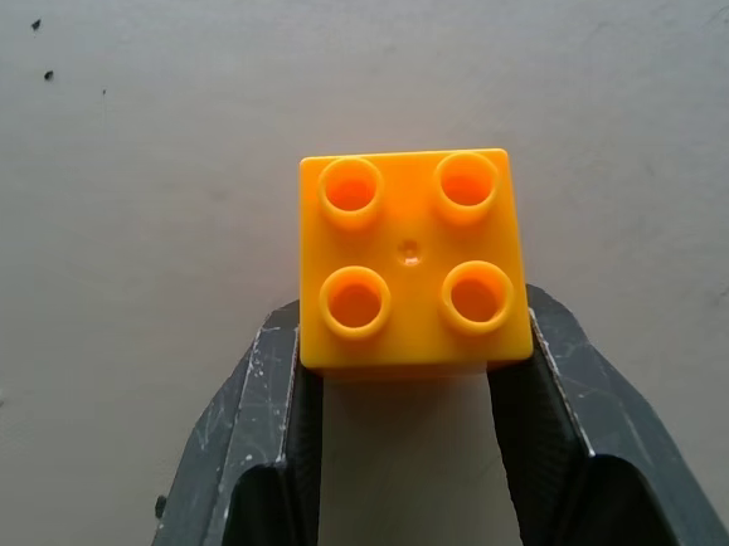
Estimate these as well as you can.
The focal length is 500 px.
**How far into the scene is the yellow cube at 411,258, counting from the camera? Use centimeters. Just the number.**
7.3

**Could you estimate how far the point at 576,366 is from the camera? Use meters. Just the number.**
0.068

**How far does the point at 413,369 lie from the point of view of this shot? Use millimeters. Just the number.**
82

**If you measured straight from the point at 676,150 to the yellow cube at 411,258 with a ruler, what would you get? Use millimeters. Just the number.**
77

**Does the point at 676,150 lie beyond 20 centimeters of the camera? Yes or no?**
No.

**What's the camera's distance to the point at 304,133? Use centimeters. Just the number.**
11.3

